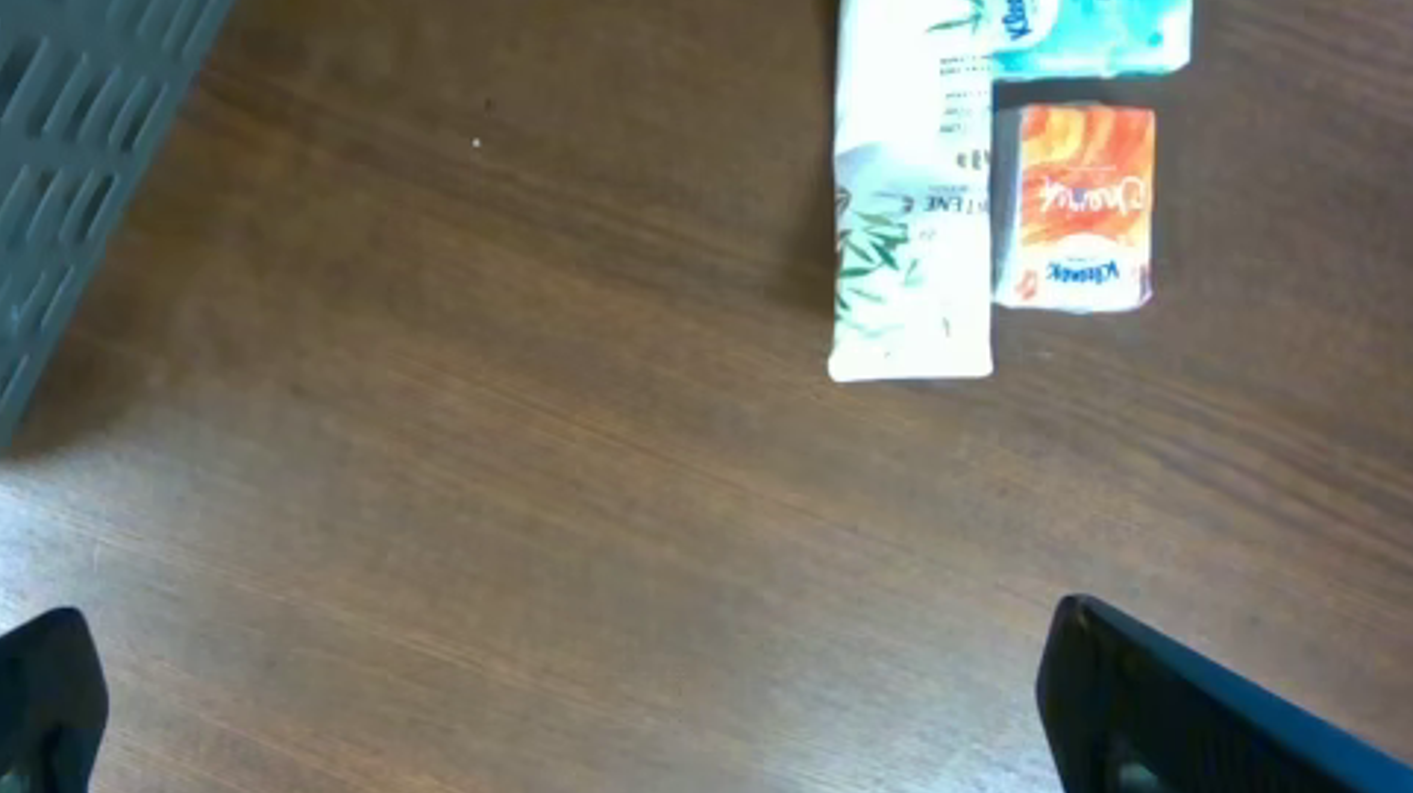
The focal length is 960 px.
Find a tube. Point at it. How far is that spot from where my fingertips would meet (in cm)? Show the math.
Where the fingertips would meet: pixel (570, 657), depth ≈ 9.5 cm
Tube: pixel (918, 39), depth ≈ 33.1 cm
Forward = object depth − fingertip depth = 33.1 − 9.5 = 23.6 cm
Right of the fingertips ≈ 11.9 cm
Down from the fingertips ≈ -13.1 cm
Distance = √(forward² + right² + down²) = √(23.6² + 11.9² + (-13.1)²) = 29.5 cm
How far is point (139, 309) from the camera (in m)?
0.38
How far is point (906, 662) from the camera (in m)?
0.39
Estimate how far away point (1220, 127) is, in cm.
37.3
